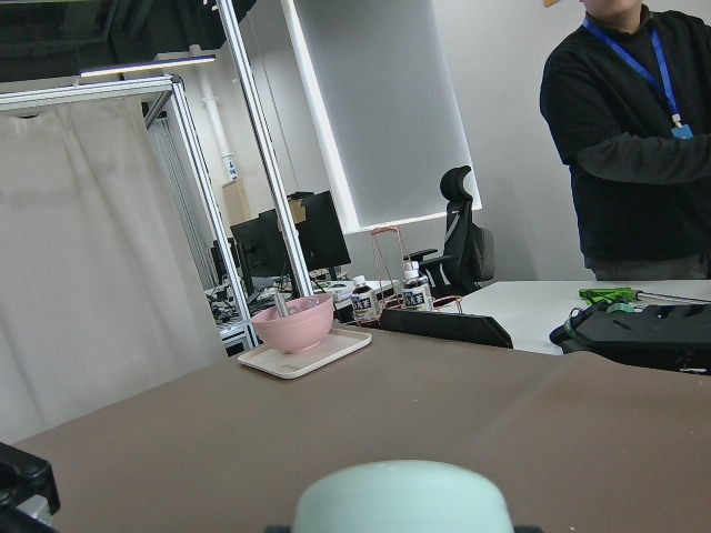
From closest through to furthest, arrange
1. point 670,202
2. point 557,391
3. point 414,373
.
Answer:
point 557,391
point 414,373
point 670,202

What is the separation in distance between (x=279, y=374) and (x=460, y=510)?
925 millimetres

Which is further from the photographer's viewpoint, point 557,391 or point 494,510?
point 557,391

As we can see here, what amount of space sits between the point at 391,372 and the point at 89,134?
1.39 meters

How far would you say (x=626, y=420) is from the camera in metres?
0.54

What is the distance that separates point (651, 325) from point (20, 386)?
1.68m

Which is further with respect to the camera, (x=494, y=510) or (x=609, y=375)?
(x=609, y=375)

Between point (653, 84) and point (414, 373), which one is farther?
point (653, 84)

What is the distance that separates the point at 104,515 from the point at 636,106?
55.05 inches

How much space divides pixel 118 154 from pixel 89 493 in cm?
130.0

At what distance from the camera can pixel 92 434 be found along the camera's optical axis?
0.99 m

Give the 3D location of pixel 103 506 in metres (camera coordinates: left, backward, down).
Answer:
(0.333, -0.674, 0.319)

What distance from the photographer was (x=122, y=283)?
5.640ft

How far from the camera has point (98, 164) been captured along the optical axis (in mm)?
1698

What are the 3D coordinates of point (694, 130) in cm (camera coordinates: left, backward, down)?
(-86.5, -131.0, -34.4)

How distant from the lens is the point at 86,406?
5.373 feet

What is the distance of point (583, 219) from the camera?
144.2 centimetres

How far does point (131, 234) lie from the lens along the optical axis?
173.1 cm

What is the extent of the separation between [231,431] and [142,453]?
0.488ft

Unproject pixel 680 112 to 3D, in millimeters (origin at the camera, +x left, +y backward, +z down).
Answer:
(-823, -1302, -387)

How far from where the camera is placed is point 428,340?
100.2 cm

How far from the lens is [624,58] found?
129.2 centimetres

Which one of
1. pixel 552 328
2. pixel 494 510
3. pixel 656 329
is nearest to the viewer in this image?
pixel 494 510
